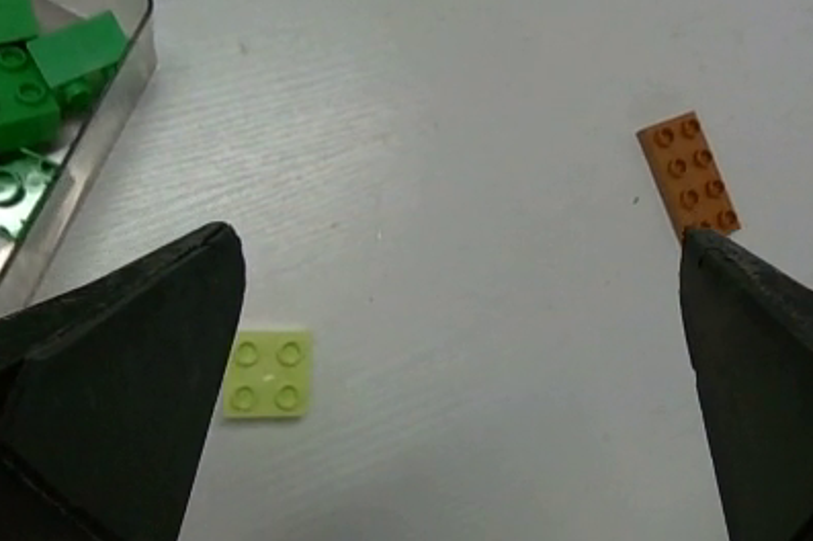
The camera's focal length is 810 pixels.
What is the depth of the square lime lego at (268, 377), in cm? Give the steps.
Physical size ≈ 3.1 cm
Opposite edges: (268, 333), (268, 417)
Size in pixels = 417 − 333 = 84 px
Depth = focal length × physical size / size in pixels = 810 × 3.1 / 84 = 29.9 cm
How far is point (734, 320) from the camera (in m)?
0.115
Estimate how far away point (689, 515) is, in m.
0.365
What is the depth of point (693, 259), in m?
0.138
